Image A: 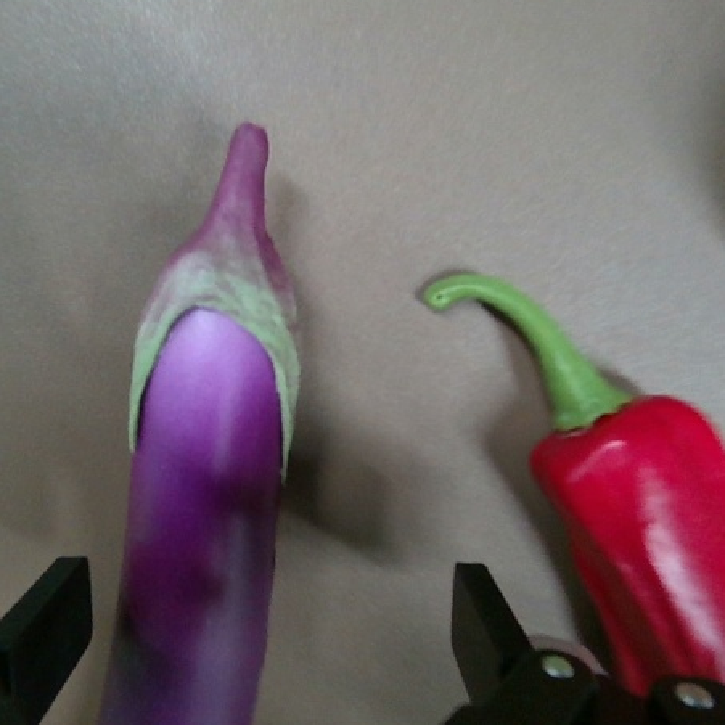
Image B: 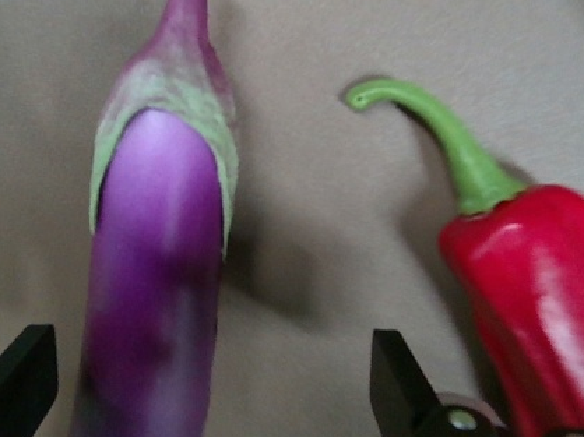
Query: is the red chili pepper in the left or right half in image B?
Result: right
